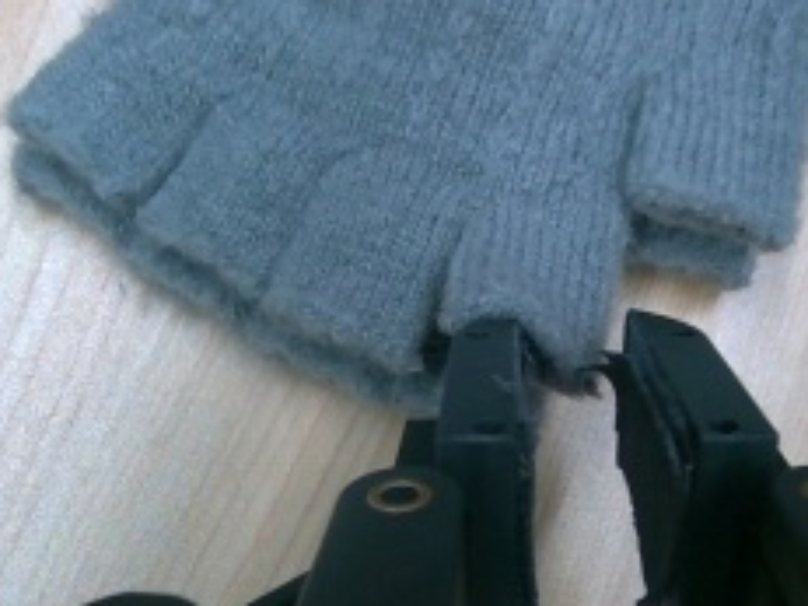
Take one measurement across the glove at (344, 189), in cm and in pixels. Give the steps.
Actual span ≈ 12.5 cm
Edges: (29, 189), (795, 189)
Span in pixels = 795 - 29 = 766 px
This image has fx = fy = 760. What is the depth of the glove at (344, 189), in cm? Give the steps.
Distance from the camera = focal length * actual span / span in pixels = 760 * 12.5 / 766 = 12.4 cm
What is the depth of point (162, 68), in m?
0.13
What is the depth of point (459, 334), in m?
0.10
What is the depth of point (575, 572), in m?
0.13
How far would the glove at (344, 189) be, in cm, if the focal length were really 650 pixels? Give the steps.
Distance from the camera = focal length * actual span / span in pixels = 650 * 12.5 / 766 = 10.6 cm
